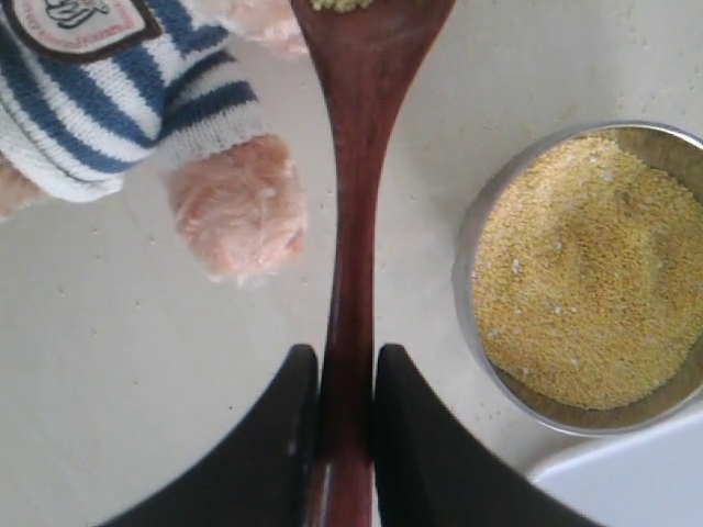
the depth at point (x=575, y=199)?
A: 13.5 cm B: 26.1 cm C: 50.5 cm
B

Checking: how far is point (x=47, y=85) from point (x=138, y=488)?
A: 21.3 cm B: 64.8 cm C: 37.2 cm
A

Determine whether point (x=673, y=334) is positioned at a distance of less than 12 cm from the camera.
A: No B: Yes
A

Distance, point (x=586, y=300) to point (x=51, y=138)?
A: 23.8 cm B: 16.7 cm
A

